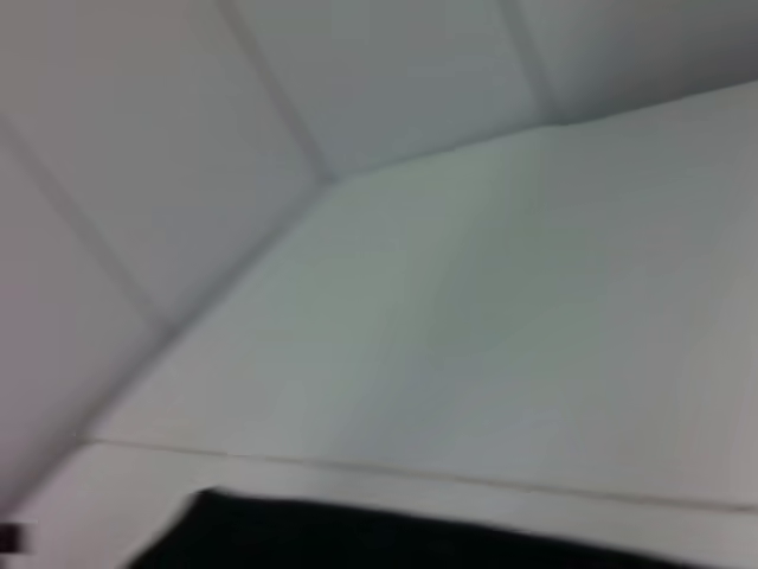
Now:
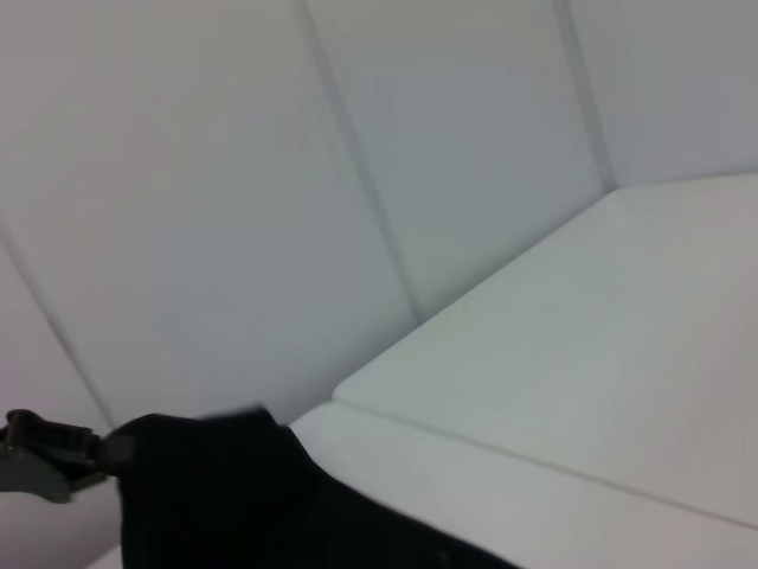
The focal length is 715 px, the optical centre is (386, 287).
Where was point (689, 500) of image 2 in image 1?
[384, 471]
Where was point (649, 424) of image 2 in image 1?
[357, 406]
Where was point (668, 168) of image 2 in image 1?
[375, 154]
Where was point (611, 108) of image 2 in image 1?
[315, 103]
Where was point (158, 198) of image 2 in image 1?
out of view
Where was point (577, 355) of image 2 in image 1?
[301, 350]
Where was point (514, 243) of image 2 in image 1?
[248, 245]
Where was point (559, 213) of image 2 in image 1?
[287, 209]
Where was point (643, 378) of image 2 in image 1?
[354, 362]
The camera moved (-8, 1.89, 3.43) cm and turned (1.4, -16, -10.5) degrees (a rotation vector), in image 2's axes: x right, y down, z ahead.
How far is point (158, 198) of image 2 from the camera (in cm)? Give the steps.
In image 1: out of view, so can't triangulate
Depth by eye ≈ 77.8 cm
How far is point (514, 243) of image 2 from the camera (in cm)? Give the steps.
In image 1: (248, 245)
Lens distortion: small
Corrected for the turn = (248, 245) rotated by (-1.4, 16, 10.5) degrees = (457, 257)
Parallax in x = 457 - 514 = -57 px
Pixels from centre = 457 - 386 = 71 px
Depth = (focal length * move right - pixels from centre * move ahead) / parallax = (715 * (-8) - 71 * 3.43) / (-57) = (-5720 - 243.53) / (-57) = -5963.53 / (-57) = 104.6 cm
